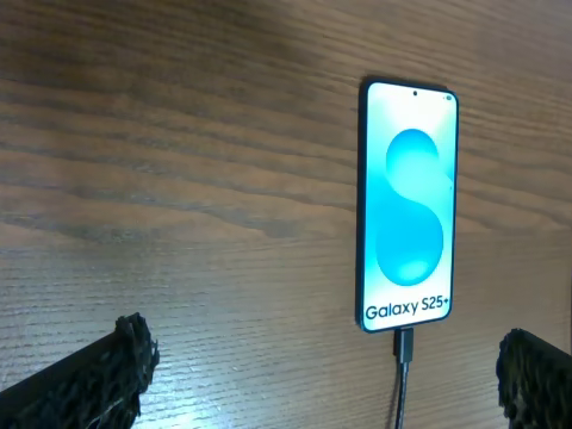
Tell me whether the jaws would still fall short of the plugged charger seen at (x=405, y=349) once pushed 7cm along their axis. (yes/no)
Yes.
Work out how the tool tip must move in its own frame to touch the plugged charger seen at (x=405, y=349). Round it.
Right 5cm; down 12cm; forward 12cm.
